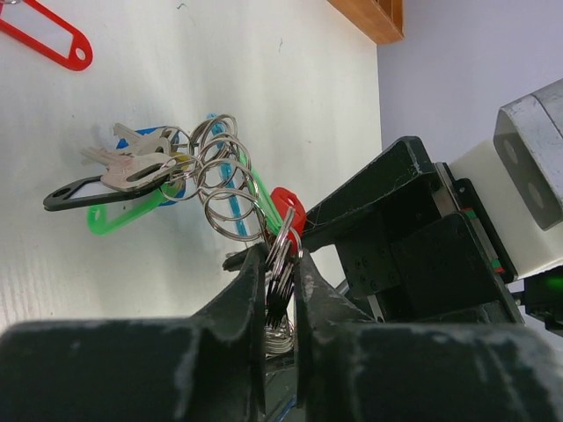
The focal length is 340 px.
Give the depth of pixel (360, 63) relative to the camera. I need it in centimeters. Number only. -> 57.3
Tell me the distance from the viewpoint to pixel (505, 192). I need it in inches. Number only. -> 5.9
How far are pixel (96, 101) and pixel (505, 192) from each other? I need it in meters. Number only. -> 0.211
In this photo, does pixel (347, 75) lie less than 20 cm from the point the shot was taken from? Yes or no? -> no
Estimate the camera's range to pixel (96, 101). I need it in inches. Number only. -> 7.4
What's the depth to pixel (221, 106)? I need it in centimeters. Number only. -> 27.5
